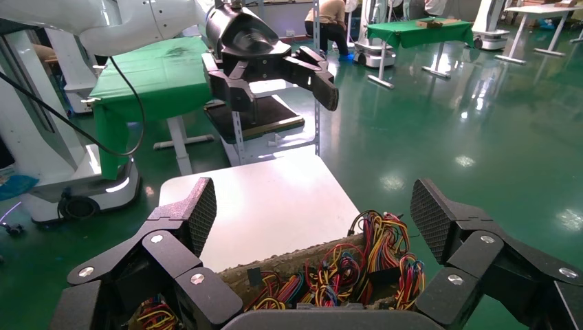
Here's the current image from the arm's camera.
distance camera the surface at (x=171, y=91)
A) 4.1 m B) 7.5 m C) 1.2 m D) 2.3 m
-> C) 1.2 m
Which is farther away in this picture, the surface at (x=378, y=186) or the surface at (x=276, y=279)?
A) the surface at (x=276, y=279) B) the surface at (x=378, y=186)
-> B) the surface at (x=378, y=186)
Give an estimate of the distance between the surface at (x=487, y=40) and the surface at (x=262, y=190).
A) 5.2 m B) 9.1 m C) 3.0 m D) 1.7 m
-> A) 5.2 m
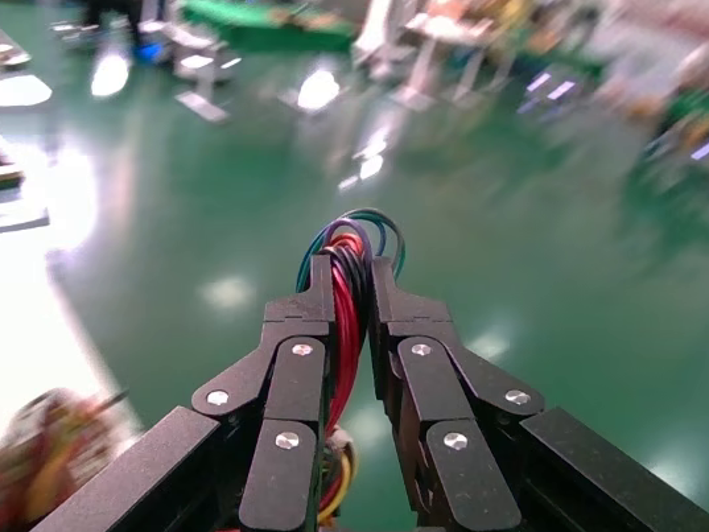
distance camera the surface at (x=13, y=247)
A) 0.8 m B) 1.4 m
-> B) 1.4 m
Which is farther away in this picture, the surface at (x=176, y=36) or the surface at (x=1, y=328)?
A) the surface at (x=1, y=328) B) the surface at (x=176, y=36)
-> B) the surface at (x=176, y=36)
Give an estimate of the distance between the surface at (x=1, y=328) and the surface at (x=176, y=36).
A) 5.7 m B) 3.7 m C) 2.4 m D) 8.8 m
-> B) 3.7 m
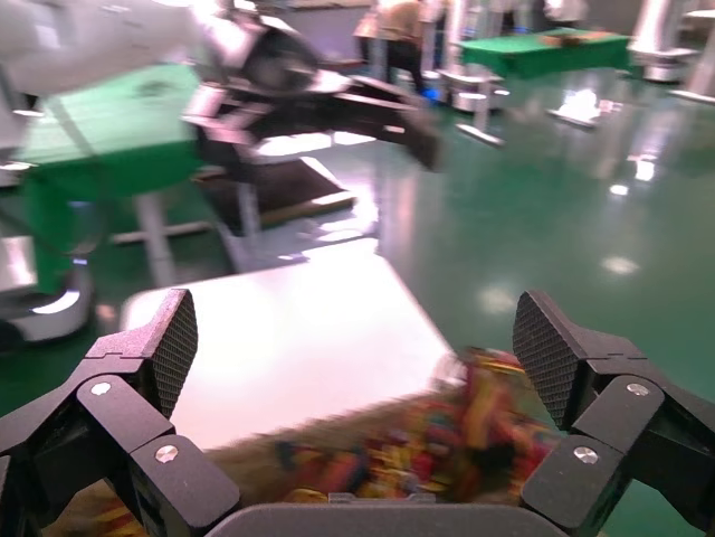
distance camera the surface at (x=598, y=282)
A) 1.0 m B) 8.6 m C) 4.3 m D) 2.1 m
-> D) 2.1 m
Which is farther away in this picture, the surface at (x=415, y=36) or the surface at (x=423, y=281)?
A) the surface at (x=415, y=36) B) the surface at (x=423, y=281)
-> A) the surface at (x=415, y=36)
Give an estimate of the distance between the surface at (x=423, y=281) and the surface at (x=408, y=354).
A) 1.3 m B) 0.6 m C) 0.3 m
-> A) 1.3 m
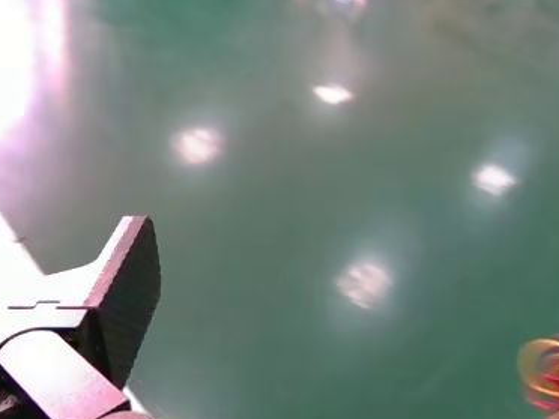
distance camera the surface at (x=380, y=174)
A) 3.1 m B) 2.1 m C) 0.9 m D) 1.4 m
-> B) 2.1 m
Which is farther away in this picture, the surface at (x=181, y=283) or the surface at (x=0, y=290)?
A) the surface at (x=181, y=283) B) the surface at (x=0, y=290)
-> A) the surface at (x=181, y=283)
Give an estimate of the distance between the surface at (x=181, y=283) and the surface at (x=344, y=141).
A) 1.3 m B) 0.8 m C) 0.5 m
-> B) 0.8 m
